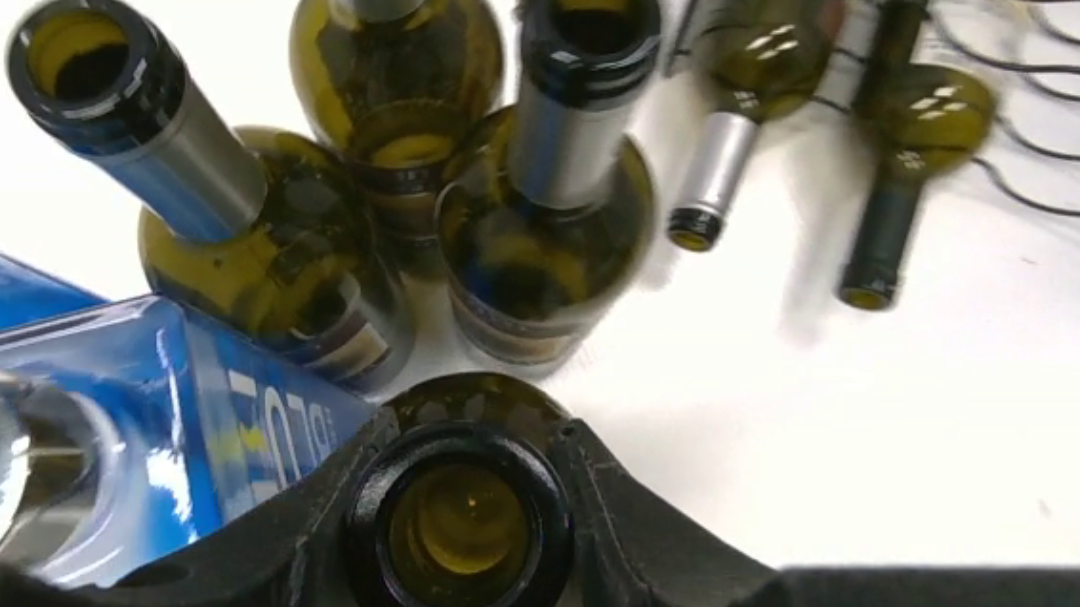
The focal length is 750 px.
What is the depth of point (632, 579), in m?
0.071
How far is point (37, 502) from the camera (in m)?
0.107
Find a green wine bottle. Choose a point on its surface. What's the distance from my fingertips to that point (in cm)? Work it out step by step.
Where the fingertips would meet: pixel (480, 433), depth ≈ 14.9 cm
Green wine bottle: pixel (548, 205), depth ≈ 20.2 cm
Ahead = object depth − fingertip depth = 20.2 − 14.9 = 5.3 cm
Right of the fingertips ≈ 1.6 cm
Down from the fingertips ≈ -5.5 cm
Total distance = √(ahead² + right² + down²) = √(5.3² + 1.6² + (-5.5)²) = 7.8 cm
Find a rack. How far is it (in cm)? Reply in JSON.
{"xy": [1056, 121], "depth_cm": 45.8}
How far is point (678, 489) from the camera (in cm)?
41.2
